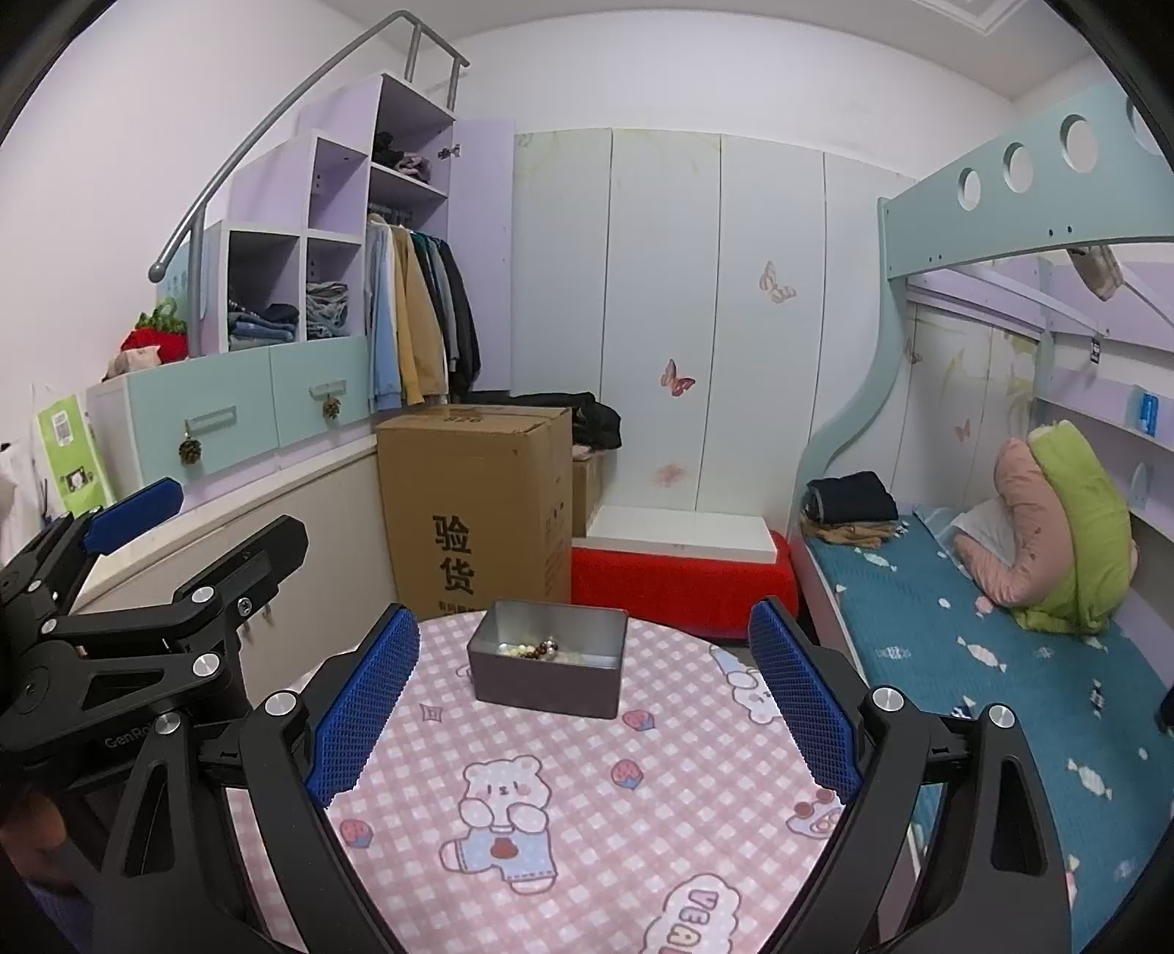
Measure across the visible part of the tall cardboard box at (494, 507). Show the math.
True size ≈ 53.1 cm
Edges: (383, 515), (572, 503)
Size in pixels = √((572 − 383)² + (515 − 503)²) = 189 px
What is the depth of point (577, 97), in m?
1.290
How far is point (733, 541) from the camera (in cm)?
147.9
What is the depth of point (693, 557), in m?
1.455
